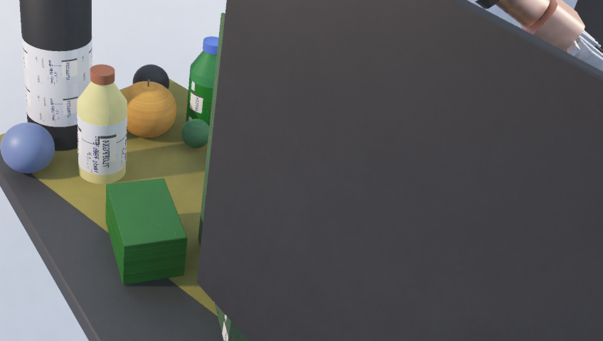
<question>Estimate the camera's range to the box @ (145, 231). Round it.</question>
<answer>33 in.</answer>
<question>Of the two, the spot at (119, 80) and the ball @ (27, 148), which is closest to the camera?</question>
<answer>The ball @ (27, 148).</answer>
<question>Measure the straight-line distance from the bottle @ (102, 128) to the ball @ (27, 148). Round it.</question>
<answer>4 in.</answer>
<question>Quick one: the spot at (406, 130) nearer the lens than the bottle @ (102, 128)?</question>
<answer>Yes.</answer>
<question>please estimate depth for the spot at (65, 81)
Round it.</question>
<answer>38 in.</answer>
